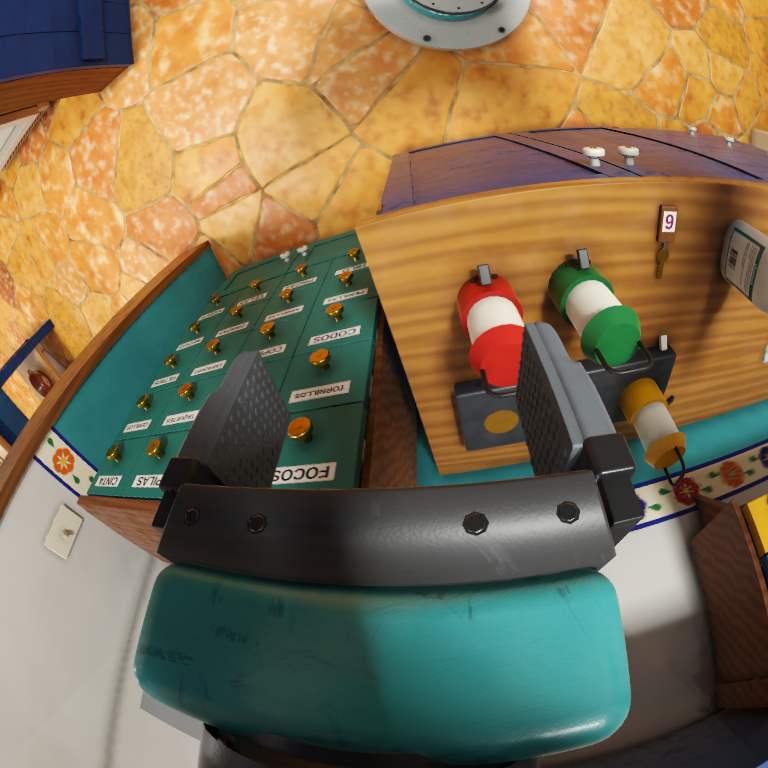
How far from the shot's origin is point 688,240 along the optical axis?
1.129 feet

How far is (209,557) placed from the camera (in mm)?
60

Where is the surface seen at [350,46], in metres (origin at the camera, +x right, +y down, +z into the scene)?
(-0.109, -1.099, 0.767)

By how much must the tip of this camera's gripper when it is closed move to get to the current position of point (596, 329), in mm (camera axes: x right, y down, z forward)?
(220, -54, 190)

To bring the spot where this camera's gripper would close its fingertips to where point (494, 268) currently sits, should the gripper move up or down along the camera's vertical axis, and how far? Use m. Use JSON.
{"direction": "up", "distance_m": 0.146}

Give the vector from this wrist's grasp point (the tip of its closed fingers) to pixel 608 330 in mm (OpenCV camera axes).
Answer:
(229, -52, 179)

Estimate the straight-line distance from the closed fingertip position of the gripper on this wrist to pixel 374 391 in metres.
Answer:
0.44

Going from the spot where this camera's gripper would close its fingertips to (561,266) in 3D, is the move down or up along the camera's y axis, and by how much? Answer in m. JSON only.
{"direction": "up", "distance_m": 0.150}

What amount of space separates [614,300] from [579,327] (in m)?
0.05

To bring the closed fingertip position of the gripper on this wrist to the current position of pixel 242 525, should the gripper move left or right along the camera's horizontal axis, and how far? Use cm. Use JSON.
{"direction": "left", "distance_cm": 3.3}

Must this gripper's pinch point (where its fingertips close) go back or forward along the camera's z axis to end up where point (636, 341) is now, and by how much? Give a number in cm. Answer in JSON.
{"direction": "forward", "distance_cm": 18.4}

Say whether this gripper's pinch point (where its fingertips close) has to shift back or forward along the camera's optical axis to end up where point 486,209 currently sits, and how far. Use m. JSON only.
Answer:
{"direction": "forward", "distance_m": 0.238}

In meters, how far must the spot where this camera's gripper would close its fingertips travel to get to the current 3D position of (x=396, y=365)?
0.63

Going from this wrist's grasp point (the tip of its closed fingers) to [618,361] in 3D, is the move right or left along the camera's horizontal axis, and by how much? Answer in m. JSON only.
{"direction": "right", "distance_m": 0.262}

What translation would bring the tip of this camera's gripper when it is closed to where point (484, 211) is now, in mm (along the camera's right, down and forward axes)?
(116, -201, 240)

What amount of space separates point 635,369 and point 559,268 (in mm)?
179

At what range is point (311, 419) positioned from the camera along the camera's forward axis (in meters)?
0.54

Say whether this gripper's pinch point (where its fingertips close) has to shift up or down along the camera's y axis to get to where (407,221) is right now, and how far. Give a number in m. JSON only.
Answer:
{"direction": "up", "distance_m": 0.190}

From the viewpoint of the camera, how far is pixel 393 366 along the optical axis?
72.3 centimetres

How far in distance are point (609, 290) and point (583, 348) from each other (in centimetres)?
9.2
